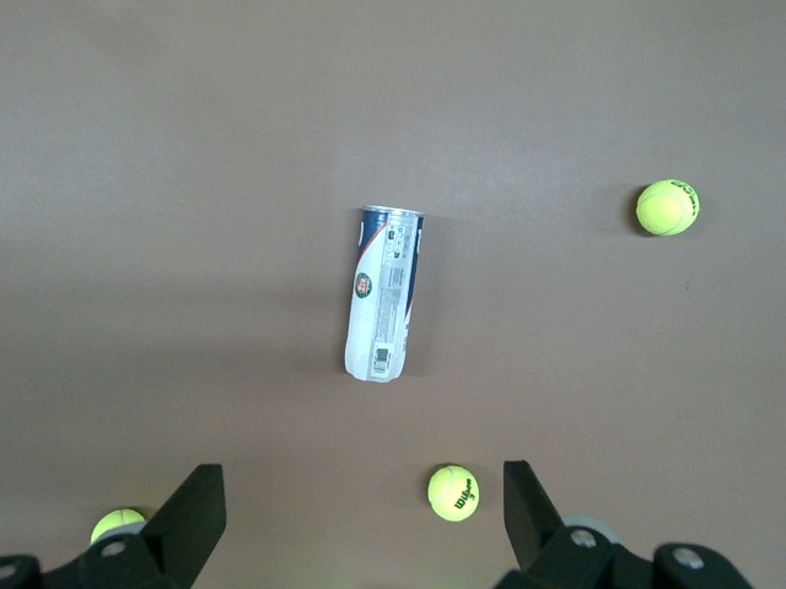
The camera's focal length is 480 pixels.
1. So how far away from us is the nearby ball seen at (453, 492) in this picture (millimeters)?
610
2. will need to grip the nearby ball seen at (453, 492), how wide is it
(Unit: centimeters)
7.0
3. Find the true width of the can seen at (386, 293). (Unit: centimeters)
7.2
